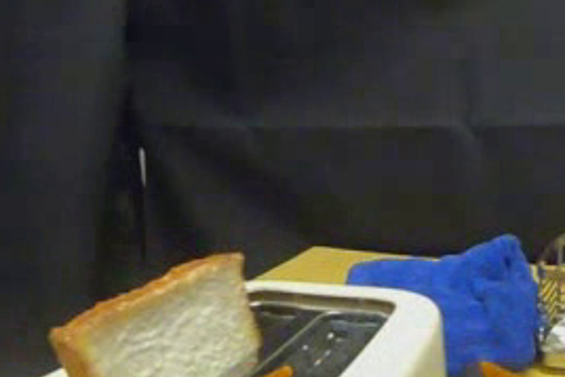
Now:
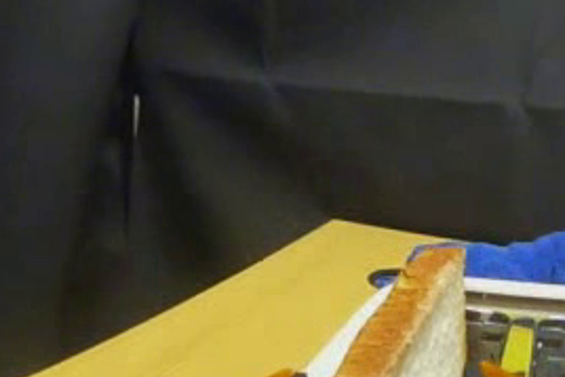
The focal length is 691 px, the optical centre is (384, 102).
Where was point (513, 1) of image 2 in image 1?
[450, 28]
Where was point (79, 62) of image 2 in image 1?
[81, 119]
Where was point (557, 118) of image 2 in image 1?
[503, 135]
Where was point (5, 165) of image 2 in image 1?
[23, 215]
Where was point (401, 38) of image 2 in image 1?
[356, 73]
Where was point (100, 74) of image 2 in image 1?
[103, 128]
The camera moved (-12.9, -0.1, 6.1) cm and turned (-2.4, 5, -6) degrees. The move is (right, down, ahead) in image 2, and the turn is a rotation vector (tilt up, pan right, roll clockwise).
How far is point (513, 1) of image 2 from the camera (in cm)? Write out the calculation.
Match in image 1: (450, 28)
Lens distortion: too large to triangulate
Depth by eye ≈ 78.4 cm
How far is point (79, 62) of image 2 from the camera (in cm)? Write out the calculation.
Match in image 1: (81, 119)
Lens distortion: too large to triangulate
Depth by eye ≈ 89.5 cm
